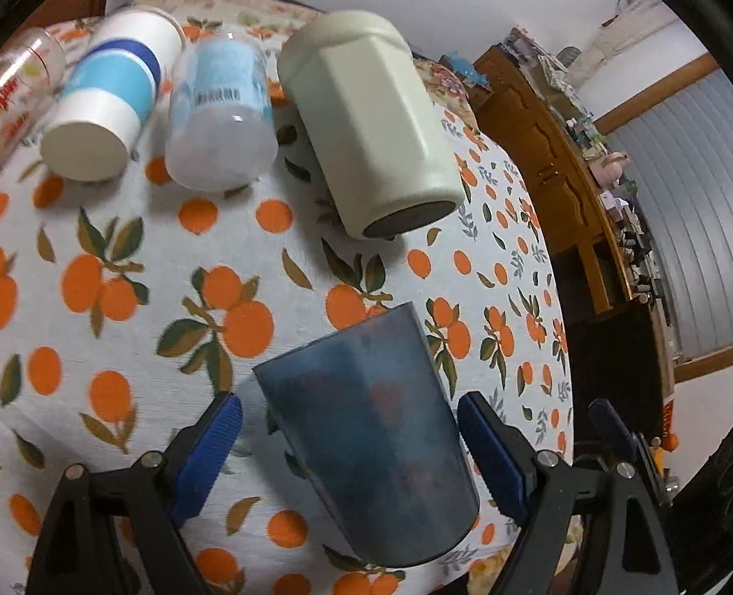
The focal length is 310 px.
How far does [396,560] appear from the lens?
0.085 meters

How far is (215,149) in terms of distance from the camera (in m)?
0.114

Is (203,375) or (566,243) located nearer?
(203,375)

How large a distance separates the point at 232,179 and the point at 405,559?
0.615 feet

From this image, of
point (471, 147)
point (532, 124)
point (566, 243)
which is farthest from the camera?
point (532, 124)

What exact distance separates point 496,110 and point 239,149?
1.923 m

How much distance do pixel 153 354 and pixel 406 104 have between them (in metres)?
0.164

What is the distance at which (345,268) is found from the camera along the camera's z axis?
0.565ft

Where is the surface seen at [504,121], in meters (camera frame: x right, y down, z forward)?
(0.806, -1.025, 1.439)

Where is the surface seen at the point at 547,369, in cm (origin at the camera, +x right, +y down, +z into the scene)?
(18.7, 7.1, 27.1)

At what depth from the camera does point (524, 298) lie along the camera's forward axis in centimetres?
27.8

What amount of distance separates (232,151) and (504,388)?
244 mm

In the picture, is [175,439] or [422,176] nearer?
[175,439]

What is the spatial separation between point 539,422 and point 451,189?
0.767 feet

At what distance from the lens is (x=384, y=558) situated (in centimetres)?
8.6

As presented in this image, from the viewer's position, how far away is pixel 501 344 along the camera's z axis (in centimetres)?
23.4

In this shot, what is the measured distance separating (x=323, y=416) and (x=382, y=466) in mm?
25

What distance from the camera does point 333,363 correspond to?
0.299 feet

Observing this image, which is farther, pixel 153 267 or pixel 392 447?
pixel 153 267

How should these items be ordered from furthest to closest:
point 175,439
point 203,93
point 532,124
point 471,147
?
point 532,124, point 471,147, point 203,93, point 175,439

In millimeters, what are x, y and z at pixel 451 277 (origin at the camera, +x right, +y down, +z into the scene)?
(63, -15, 222)

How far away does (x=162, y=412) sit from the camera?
0.100m

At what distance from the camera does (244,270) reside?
0.458 ft
